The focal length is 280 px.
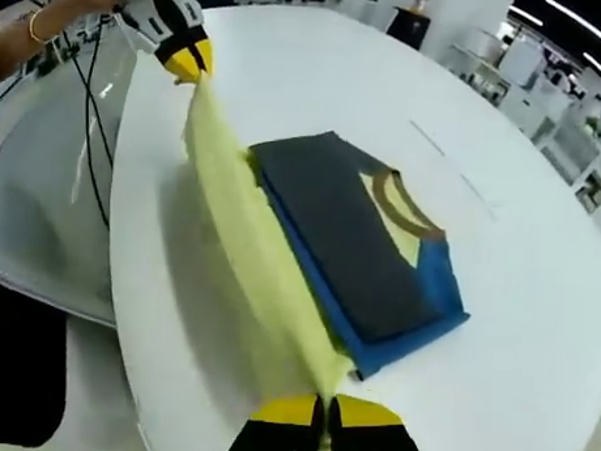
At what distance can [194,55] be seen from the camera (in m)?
0.242

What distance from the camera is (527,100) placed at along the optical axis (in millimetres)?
1503

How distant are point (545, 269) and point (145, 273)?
61.2cm

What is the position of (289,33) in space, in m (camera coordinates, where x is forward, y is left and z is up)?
(0.875, 0.056, 0.741)

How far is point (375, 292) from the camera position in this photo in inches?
10.82

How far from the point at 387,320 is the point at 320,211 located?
0.148m

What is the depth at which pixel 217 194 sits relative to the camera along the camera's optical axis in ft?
0.640

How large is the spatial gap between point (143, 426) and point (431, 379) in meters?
0.289

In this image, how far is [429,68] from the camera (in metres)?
0.902

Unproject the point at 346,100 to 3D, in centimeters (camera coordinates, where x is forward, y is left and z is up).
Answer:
(54.5, -9.3, 27.1)

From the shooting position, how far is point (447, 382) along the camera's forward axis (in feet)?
0.743

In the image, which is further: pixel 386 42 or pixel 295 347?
pixel 386 42

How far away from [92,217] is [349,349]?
0.353 meters

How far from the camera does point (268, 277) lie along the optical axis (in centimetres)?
14.8

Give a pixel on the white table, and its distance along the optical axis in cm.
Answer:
(540,311), 29.5 cm

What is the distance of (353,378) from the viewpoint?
22.4cm

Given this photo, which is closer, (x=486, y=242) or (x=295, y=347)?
(x=295, y=347)

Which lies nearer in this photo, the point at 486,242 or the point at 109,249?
the point at 109,249
